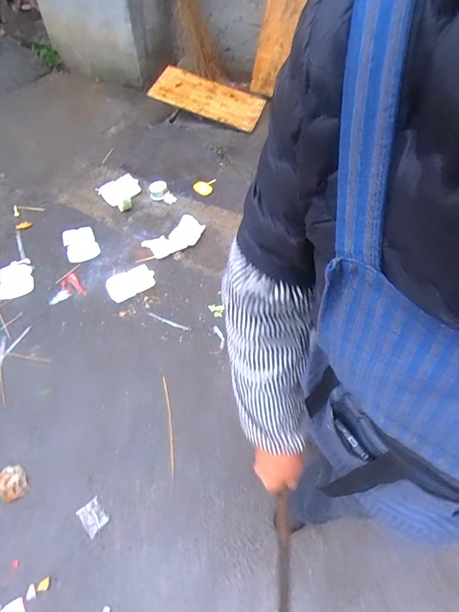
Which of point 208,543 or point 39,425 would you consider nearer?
point 208,543

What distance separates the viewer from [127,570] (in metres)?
1.046

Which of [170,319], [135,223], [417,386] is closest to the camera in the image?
[417,386]

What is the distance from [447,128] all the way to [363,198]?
53 mm

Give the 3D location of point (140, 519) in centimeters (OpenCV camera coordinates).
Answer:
(-28.8, 69.0, 112.0)

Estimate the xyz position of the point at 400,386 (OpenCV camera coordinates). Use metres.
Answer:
(0.116, 0.055, 0.233)

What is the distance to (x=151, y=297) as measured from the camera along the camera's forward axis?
5.466ft

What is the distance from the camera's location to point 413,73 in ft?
0.529

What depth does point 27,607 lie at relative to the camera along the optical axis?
3.284 feet

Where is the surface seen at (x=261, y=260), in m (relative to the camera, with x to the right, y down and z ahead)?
(0.031, -0.045, 0.343)

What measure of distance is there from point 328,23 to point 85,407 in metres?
1.402

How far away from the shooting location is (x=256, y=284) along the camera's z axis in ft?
1.170

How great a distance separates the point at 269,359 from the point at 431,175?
304 mm

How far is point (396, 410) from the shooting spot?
0.834ft

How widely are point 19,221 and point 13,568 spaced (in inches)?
74.42

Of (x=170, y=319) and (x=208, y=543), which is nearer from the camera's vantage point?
(x=208, y=543)

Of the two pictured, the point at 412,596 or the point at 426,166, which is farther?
the point at 412,596

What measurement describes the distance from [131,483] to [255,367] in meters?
0.982

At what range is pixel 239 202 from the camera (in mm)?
2155

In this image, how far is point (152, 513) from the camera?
3.710ft

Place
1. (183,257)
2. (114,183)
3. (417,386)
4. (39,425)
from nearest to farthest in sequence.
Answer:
(417,386) < (39,425) < (183,257) < (114,183)

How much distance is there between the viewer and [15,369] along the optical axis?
4.652 feet

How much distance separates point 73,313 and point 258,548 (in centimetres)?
122.1
